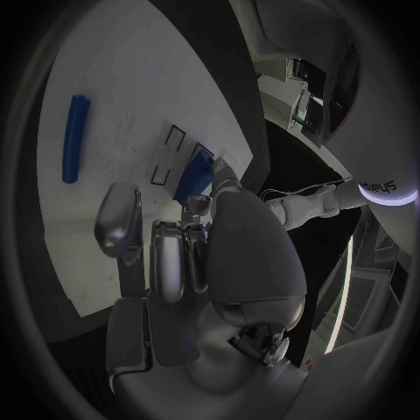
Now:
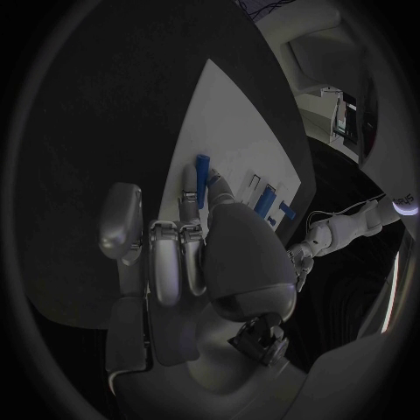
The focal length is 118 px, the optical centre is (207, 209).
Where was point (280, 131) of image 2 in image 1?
[223, 78]
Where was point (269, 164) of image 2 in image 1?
[203, 118]
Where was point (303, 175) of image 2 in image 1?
[256, 148]
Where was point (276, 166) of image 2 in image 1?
[216, 125]
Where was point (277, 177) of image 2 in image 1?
[219, 141]
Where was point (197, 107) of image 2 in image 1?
out of view
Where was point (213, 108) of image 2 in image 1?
out of view
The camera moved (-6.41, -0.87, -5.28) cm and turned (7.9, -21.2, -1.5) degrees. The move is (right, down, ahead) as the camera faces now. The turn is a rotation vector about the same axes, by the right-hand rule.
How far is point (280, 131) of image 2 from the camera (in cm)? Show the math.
Match in image 1: (223, 78)
Lens distortion: too large to triangulate
Depth by eye ≈ 17.4 cm
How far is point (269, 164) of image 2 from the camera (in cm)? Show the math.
Match in image 1: (203, 118)
Lens distortion: too large to triangulate
Depth by eye ≈ 19.4 cm
